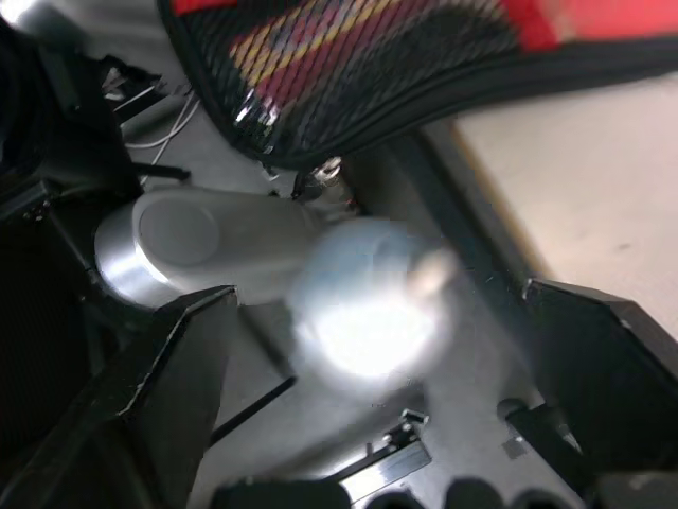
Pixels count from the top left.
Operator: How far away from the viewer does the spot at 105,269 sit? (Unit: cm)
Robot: 25.1 cm
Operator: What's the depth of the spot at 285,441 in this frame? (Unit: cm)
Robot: 95.5 cm
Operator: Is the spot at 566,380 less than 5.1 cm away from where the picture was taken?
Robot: No
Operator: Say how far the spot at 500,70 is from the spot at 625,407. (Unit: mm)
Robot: 146 mm
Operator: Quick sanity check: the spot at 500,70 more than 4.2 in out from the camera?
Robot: Yes
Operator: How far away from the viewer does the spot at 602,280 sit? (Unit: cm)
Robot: 17.5 cm
